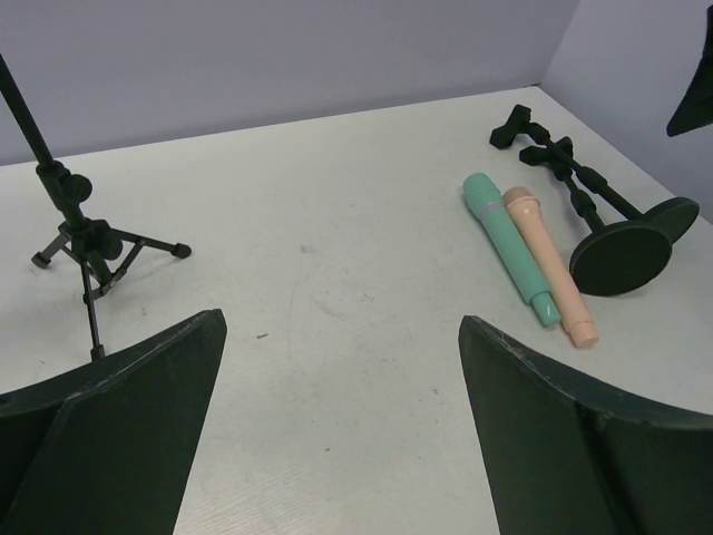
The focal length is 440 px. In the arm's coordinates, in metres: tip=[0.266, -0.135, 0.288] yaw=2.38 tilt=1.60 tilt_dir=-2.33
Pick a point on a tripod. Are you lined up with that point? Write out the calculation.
Tripod: at (90, 242)
Where the gripper would land if lowered vertically: (300, 509)
Gap right in the picture ≈ -0.208 m
Gap up in the picture ≈ 0.185 m
Picture right, in the arm's axes = (cos(yaw), sin(yaw)) = (cos(2.38), sin(2.38)) = (-0.724, 0.690)
Picture up, in the arm's axes = (-sin(yaw), cos(yaw)) = (-0.690, -0.724)
Move = gap right × picture right + gap up × picture up = -0.208 × (-0.724, 0.690) + 0.185 × (-0.690, -0.724) = (0.023, -0.277) m
New position = tip + move = (0.266, -0.135) + (0.023, -0.277) = (0.289, -0.412) m
Length of the move = √(0.023² + (-0.277)²) = 0.278 m
Lined up (within 0.02 m)? 0.278 ≥ 0.02, so no
